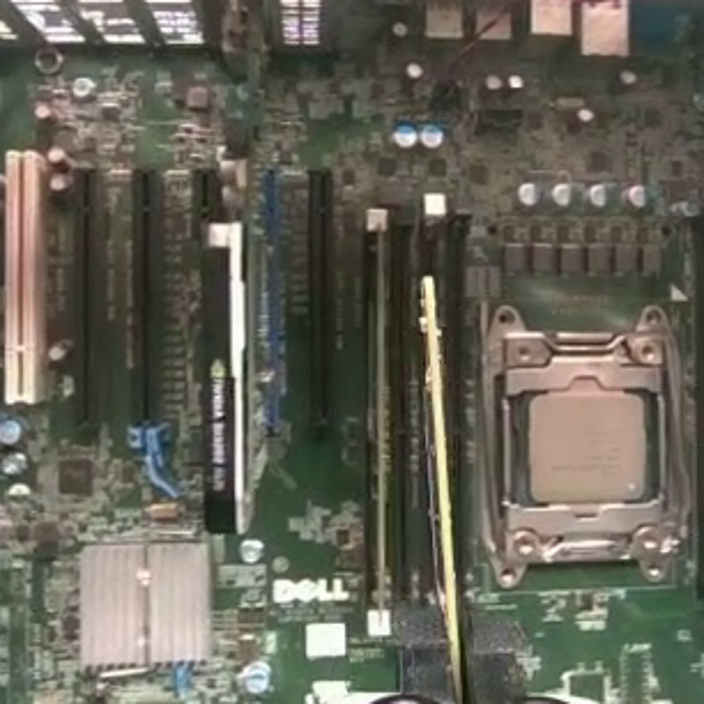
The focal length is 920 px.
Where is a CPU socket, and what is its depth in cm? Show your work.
Pixel: (580, 484)
Edges: (584, 334), (584, 562)
Apparent size = 562 - 334 = 228 px
Real size ≈ 8.3 cm
Depth = focal length * real size / apparent size = 920 * 8.3 / 228 = 33.5 cm
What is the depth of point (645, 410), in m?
0.337
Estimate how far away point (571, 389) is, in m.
0.333
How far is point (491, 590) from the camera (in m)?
0.334
